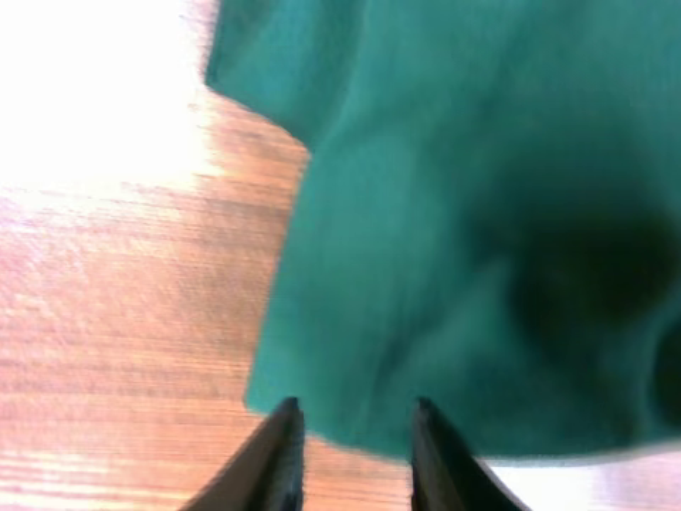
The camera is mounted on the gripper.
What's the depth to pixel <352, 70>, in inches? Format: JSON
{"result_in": 5.3}
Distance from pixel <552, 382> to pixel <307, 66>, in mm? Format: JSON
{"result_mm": 145}
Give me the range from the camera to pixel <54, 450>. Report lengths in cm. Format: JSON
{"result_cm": 18.8}
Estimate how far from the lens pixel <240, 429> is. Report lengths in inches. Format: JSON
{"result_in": 7.6}
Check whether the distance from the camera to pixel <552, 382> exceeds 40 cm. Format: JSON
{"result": false}
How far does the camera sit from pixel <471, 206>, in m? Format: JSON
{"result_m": 0.157}
